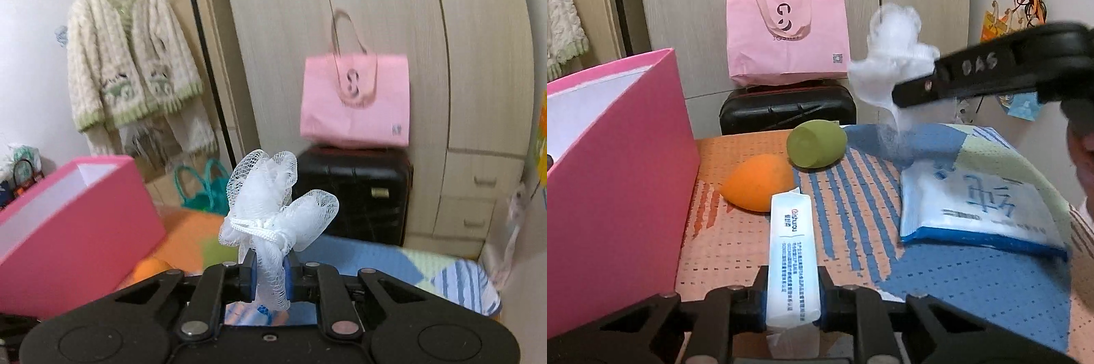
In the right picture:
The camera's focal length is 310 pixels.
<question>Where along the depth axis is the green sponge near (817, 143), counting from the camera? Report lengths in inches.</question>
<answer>I'd say 9.4 in.</answer>
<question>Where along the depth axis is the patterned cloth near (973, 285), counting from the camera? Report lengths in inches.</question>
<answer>I'd say 6.0 in.</answer>
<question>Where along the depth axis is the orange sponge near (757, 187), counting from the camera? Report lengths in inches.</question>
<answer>I'd say 7.9 in.</answer>
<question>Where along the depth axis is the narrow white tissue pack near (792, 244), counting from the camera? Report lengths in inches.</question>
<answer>I'd say 5.5 in.</answer>
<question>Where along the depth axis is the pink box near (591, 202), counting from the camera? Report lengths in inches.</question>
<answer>I'd say 3.7 in.</answer>
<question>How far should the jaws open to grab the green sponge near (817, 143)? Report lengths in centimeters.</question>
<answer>It measures about 5.1 cm.</answer>
